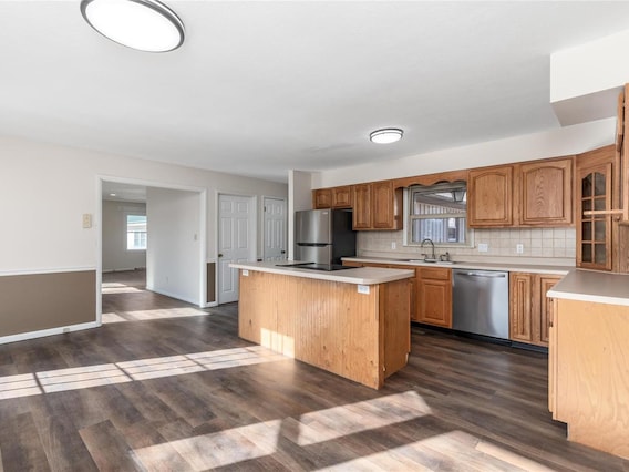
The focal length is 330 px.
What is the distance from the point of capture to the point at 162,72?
2.23m

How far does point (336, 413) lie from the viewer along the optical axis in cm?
225

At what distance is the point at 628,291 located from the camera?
79.2 inches

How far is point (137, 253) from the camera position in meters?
10.5

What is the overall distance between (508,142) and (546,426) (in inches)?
120

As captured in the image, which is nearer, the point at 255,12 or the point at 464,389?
the point at 255,12

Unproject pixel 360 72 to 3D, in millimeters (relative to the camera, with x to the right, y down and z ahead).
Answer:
(317, -1136, 2289)

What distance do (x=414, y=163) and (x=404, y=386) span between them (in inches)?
123

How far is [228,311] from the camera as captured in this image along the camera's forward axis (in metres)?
5.23

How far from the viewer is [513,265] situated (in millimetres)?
3873

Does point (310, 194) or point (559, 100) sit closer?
point (559, 100)

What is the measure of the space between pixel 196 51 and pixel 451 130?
2.73m

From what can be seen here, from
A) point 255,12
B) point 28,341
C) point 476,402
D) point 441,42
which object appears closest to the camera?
point 255,12

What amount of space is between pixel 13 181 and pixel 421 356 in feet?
16.2

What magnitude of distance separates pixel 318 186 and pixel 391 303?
3.48 m

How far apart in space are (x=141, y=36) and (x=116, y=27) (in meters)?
0.11

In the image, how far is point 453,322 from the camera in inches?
159

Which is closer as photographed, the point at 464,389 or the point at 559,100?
the point at 559,100

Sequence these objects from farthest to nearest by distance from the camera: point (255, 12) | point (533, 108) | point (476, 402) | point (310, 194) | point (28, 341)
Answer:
point (310, 194) > point (28, 341) > point (533, 108) > point (476, 402) > point (255, 12)

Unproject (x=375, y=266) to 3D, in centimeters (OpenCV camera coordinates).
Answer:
(88, 44, 477)

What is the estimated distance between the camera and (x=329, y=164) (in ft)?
17.2

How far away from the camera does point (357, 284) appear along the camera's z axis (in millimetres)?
2742

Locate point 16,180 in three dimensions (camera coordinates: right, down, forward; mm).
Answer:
(-3468, -648, 3651)
